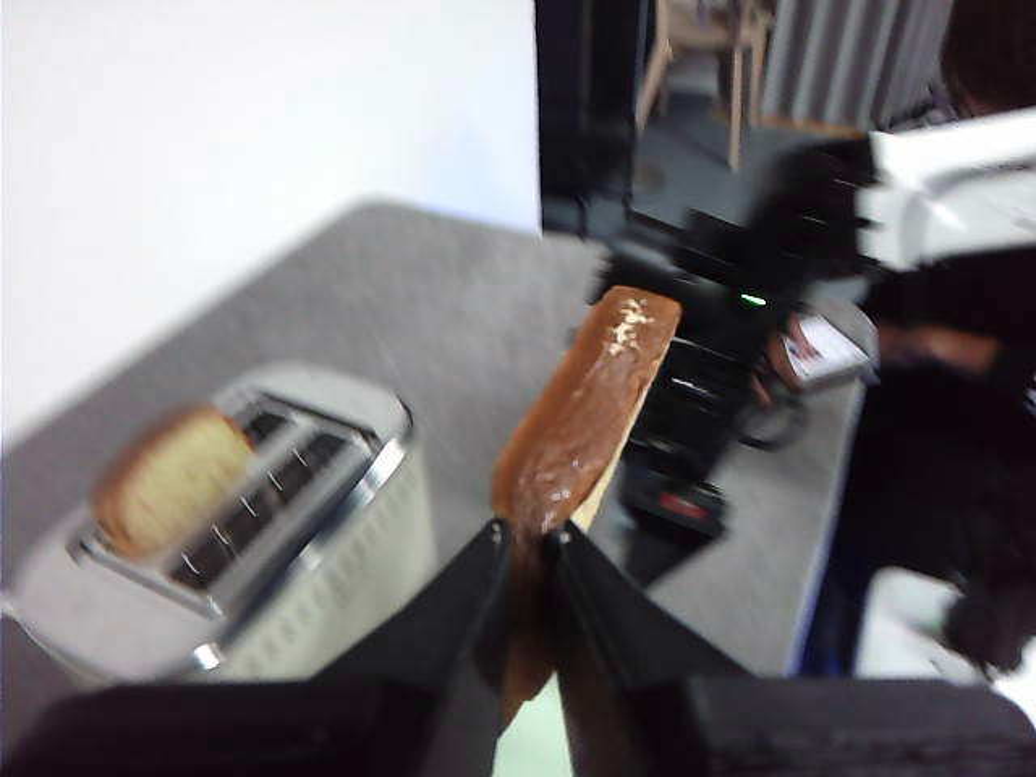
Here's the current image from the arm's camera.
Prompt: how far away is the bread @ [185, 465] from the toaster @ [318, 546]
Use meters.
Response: Somewhere around 0.105 meters.

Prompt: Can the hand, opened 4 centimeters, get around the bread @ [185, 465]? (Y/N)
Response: N

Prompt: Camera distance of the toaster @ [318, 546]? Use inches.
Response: The toaster @ [318, 546] sits about 17.5 inches away.

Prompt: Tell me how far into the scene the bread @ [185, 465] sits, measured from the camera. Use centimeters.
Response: Its depth is about 46.9 centimeters.

